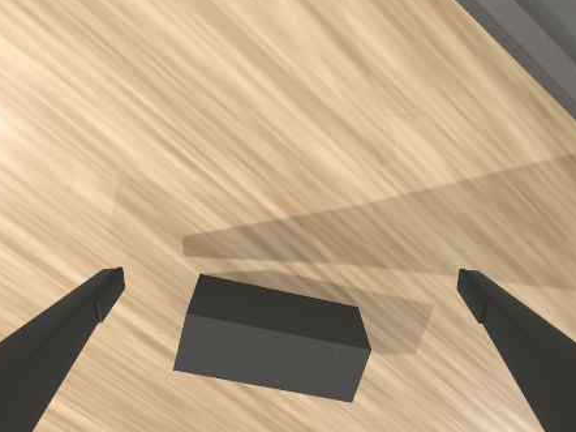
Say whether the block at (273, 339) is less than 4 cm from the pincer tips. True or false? true
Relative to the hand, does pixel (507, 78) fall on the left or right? I'm going with right.
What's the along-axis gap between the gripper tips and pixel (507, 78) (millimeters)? Around 24 mm forward.
